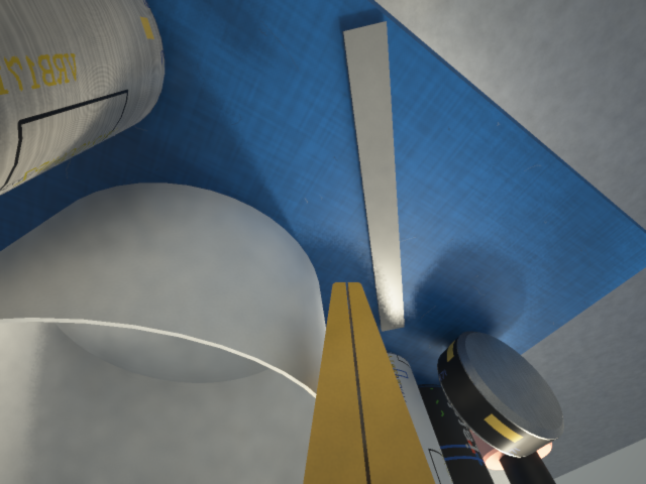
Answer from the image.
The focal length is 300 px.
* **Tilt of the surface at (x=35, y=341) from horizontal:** 88 degrees
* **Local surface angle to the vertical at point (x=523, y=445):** 80 degrees
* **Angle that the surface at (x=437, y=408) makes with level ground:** 90 degrees
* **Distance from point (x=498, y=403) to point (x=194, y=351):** 223 mm
